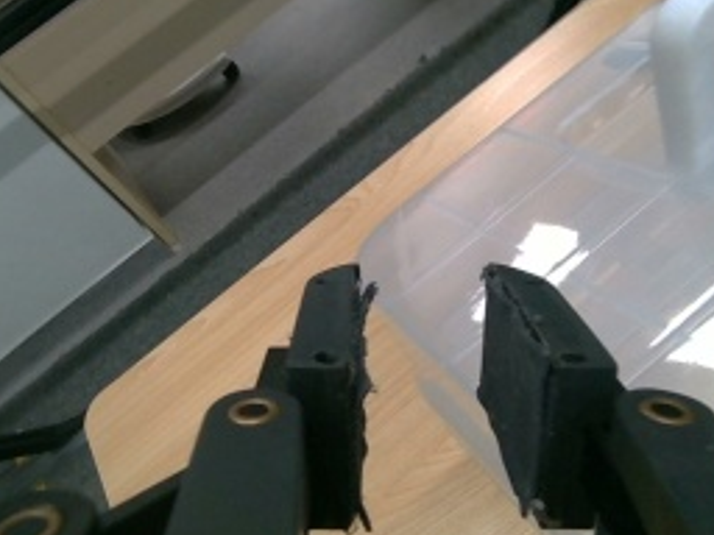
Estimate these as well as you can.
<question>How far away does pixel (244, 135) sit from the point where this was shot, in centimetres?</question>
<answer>Pixel (244, 135) sits about 174.5 centimeters away.</answer>
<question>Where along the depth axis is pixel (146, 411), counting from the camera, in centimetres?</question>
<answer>I'd say 47.8 centimeters.</answer>
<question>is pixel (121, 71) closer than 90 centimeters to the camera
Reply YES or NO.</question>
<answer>NO</answer>
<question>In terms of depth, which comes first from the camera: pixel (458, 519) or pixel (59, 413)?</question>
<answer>Pixel (458, 519) is nearer the lens.</answer>
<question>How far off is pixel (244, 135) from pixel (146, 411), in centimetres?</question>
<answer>Just about 136.8 centimeters.</answer>
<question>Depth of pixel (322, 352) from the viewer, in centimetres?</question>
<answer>Close to 7.9 centimeters.</answer>
